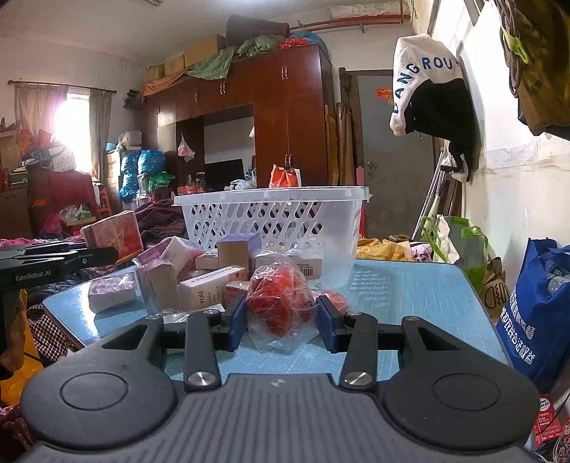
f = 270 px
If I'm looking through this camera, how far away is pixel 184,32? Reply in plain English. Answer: It's roughly 8.8 feet from the lens.
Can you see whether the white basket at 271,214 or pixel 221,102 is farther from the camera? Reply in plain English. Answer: Looks like pixel 221,102.
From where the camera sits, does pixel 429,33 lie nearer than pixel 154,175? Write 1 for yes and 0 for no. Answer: 1
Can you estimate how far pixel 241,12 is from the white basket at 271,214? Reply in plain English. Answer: It's about 11.6 feet.
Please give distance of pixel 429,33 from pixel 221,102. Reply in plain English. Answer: They're about 7.8 feet apart.
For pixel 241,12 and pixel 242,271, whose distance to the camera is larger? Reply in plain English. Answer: Pixel 241,12 is further.
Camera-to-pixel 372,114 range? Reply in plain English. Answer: Roughly 8.1 feet.
